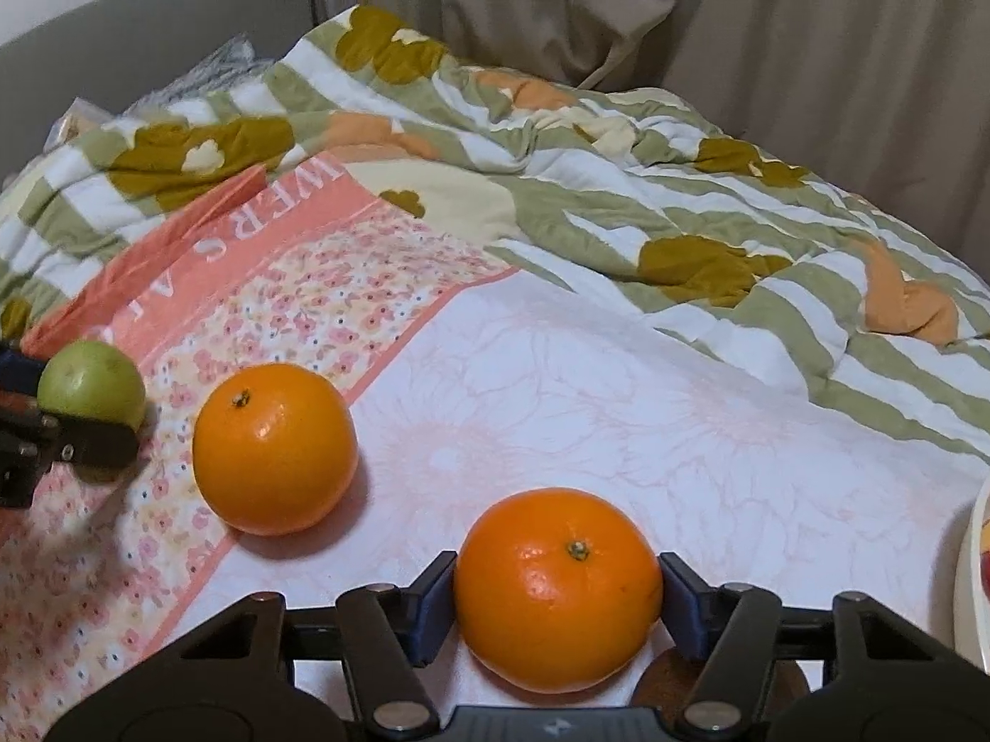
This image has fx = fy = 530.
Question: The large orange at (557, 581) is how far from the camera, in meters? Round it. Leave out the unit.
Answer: 0.11

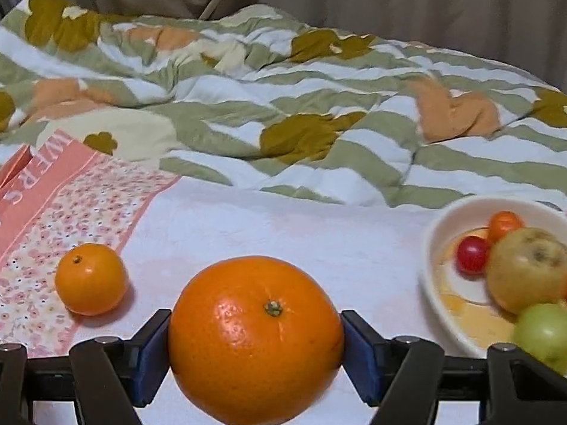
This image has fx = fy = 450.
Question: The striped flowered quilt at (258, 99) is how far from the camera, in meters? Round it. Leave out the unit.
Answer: 0.91

